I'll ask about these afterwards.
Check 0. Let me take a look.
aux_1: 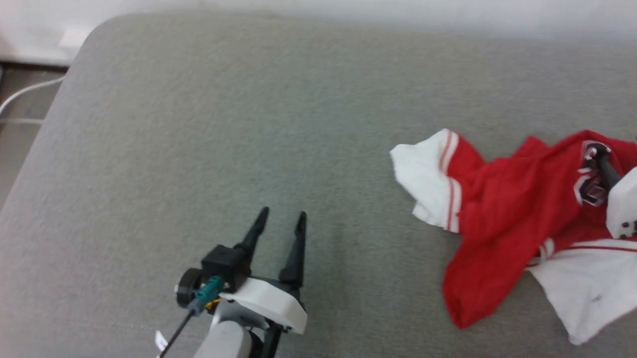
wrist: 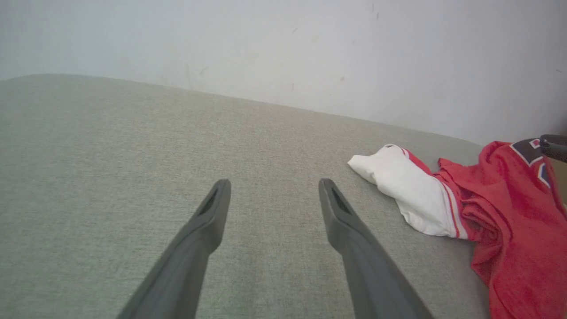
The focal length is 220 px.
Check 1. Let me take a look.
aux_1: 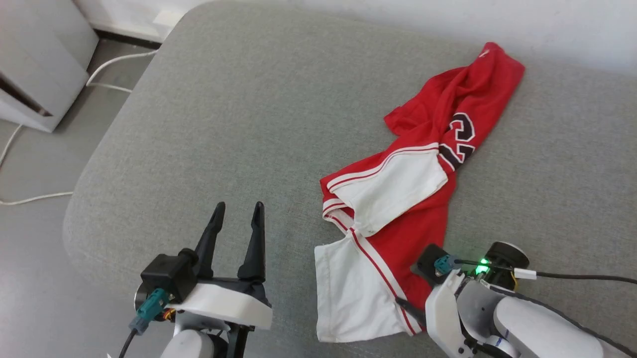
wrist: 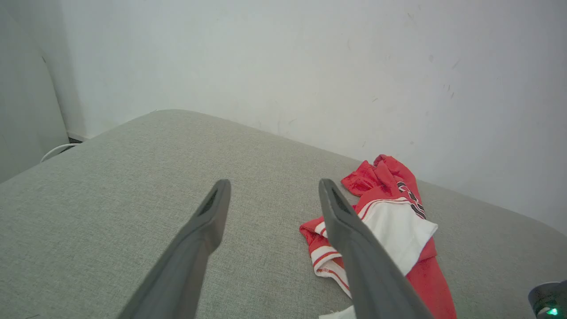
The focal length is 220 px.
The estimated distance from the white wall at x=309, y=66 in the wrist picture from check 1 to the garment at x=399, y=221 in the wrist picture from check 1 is forty-seven centimetres.
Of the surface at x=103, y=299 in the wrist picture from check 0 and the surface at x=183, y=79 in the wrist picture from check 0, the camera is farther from the surface at x=183, y=79 in the wrist picture from check 0.
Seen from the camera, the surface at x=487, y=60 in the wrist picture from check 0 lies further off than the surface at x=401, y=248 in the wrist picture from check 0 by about thirty-six centimetres.
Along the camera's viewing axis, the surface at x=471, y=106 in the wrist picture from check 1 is fifty-six centimetres out.
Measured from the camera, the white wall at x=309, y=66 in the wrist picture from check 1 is fifty-nine centimetres away.
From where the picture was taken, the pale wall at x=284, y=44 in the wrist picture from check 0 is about fifty-one centimetres away.
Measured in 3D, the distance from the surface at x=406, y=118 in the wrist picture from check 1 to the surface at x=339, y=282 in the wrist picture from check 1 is fifty-four centimetres.
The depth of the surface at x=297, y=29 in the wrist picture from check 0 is forty-nine centimetres.
